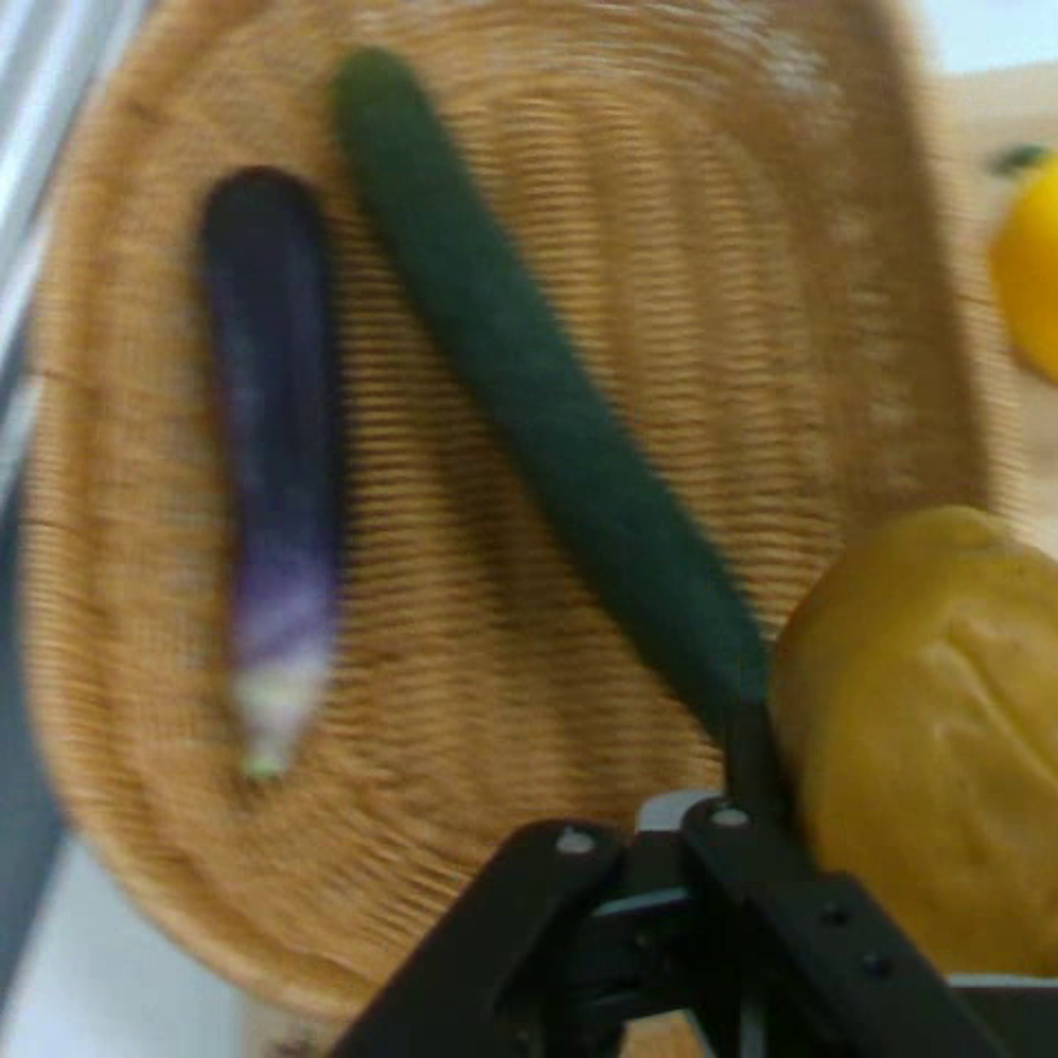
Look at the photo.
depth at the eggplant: 41 cm.
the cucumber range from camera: 38 cm.
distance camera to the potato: 14 cm.
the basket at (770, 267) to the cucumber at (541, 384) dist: 10 cm.
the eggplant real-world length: 19 cm.
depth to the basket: 43 cm.
